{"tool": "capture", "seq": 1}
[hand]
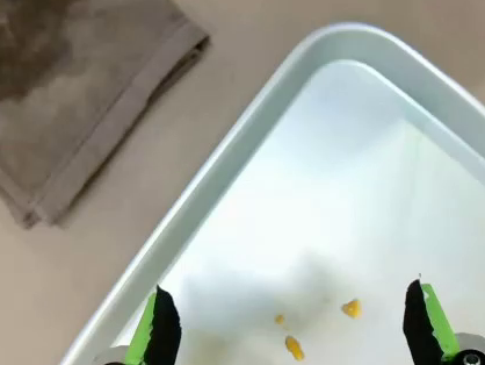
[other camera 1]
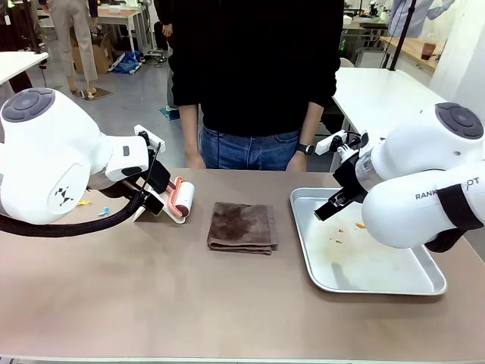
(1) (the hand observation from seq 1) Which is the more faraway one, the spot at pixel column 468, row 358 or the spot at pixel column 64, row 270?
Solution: the spot at pixel column 64, row 270
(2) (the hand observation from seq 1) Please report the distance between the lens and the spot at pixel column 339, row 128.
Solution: 261 millimeters
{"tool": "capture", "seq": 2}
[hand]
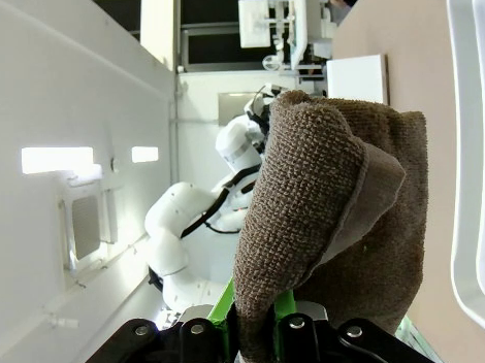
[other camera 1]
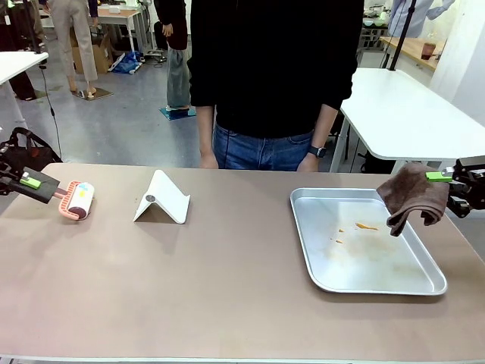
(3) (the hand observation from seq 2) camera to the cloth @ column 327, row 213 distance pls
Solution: 124 millimeters
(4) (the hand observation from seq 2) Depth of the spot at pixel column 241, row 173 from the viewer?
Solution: 1136 millimeters
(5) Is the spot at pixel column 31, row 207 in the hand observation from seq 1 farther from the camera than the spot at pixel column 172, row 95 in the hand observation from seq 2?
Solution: nope
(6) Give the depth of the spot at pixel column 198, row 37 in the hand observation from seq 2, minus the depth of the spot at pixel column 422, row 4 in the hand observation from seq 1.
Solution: 5363 millimeters
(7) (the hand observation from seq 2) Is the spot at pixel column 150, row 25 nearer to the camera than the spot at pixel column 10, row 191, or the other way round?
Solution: the spot at pixel column 10, row 191
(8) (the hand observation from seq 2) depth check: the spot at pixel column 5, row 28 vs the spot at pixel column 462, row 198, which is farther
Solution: the spot at pixel column 5, row 28
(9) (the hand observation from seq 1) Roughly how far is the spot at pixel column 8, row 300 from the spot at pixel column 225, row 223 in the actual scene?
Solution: 150 millimeters
